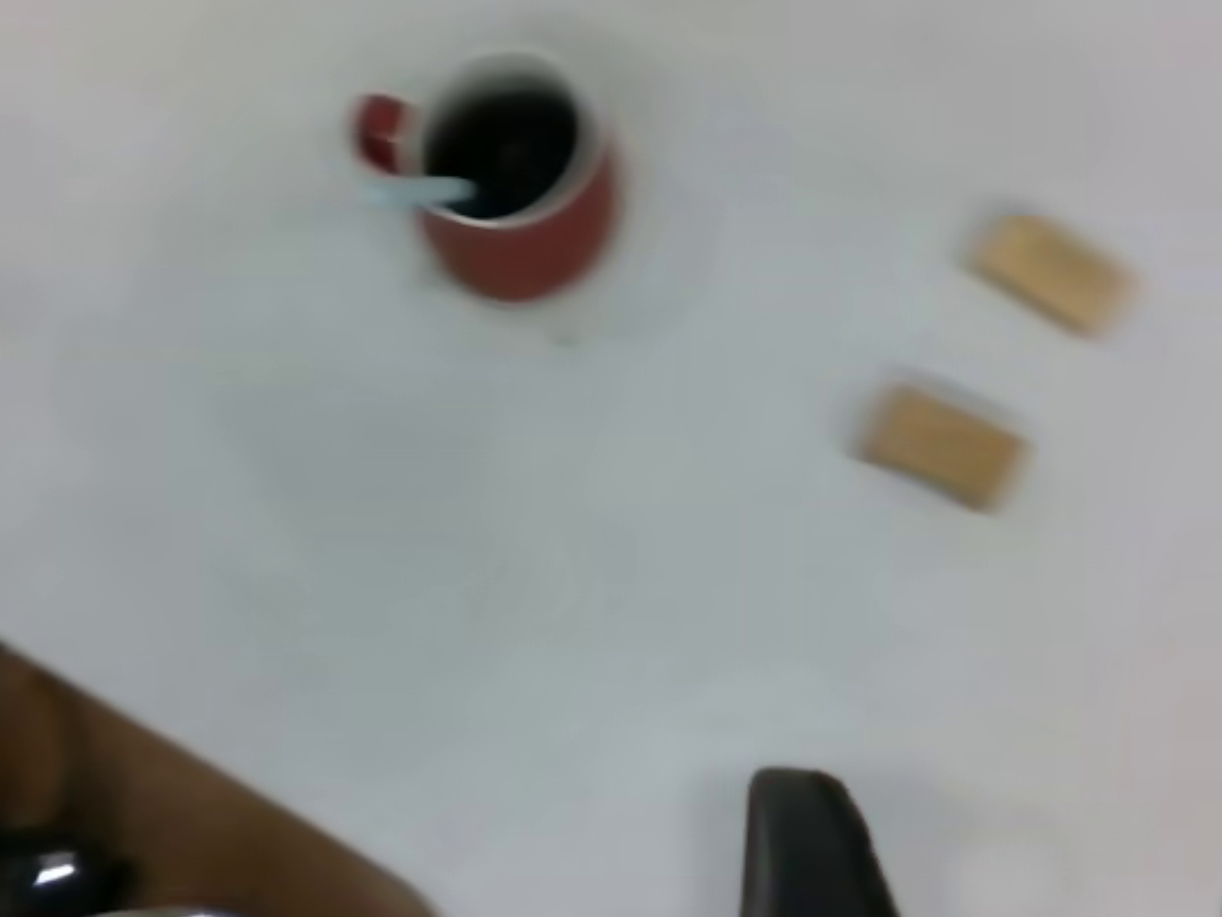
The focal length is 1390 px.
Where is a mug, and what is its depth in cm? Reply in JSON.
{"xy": [514, 129], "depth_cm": 61.1}
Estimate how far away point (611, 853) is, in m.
0.58
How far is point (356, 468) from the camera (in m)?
0.63
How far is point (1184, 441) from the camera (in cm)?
59.5
